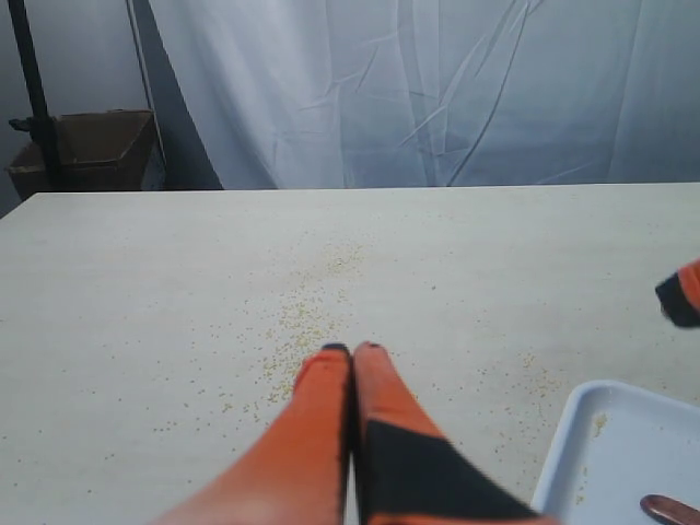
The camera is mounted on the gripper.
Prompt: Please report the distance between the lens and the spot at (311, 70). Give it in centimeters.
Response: 80.1

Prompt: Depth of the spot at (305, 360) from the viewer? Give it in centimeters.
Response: 43.0

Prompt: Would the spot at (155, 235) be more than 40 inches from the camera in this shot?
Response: No

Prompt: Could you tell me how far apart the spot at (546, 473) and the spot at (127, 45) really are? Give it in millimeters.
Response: 914

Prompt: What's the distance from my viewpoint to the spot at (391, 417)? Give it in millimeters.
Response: 86

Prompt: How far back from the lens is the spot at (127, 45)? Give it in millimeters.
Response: 930

